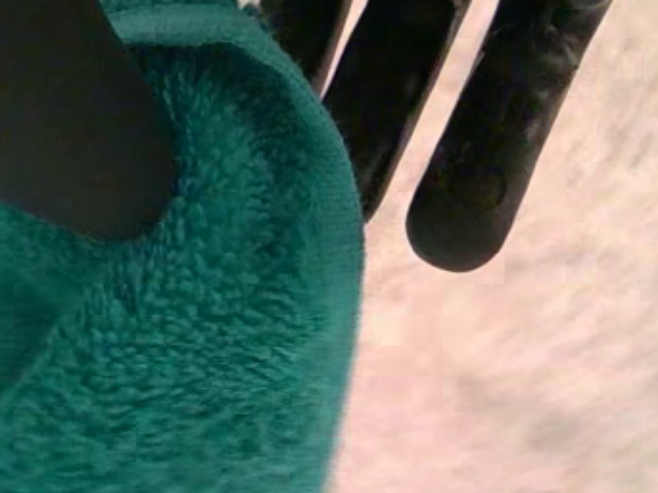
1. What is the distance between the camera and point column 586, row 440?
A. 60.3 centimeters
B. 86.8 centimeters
A. 60.3 centimeters
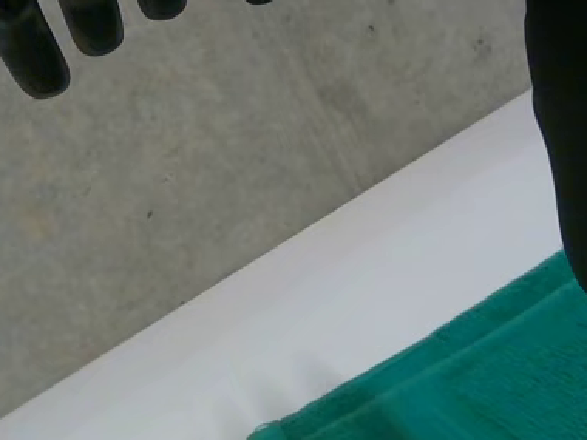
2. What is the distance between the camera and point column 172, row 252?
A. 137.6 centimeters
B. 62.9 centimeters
B. 62.9 centimeters
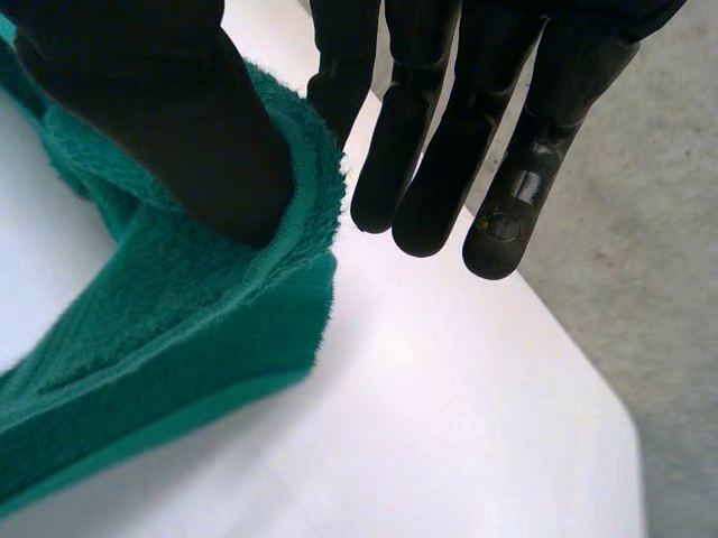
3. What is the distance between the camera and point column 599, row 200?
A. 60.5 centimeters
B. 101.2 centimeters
A. 60.5 centimeters
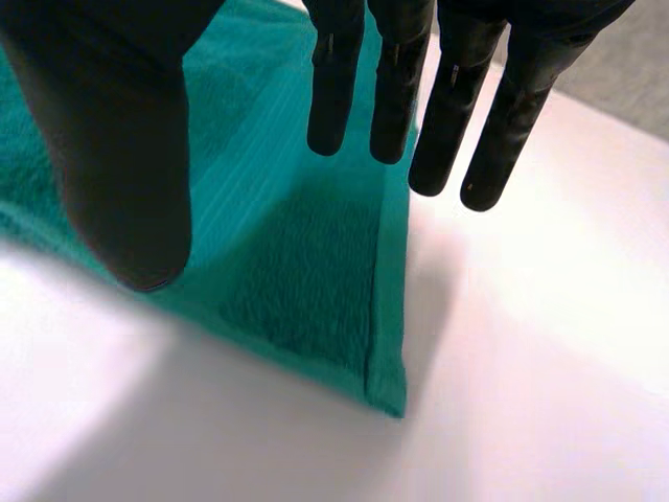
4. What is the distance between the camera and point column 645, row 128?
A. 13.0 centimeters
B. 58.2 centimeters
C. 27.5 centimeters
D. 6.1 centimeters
B. 58.2 centimeters
